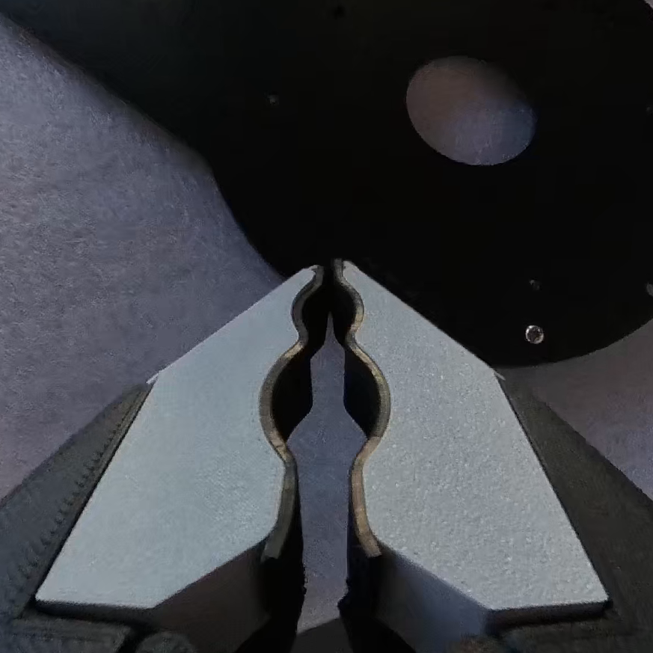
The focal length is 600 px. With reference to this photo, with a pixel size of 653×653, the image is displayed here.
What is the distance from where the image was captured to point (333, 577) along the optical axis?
0.482ft

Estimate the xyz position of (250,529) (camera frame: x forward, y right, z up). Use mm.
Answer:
(73, -9, -24)

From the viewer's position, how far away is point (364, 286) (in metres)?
0.121

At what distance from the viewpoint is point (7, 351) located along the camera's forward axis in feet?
0.498

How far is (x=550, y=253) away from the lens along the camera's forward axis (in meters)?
0.170

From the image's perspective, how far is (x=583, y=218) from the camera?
174mm

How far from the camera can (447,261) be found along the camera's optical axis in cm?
16.5

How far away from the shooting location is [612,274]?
0.558 feet

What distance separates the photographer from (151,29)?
0.177 meters

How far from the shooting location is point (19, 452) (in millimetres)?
146
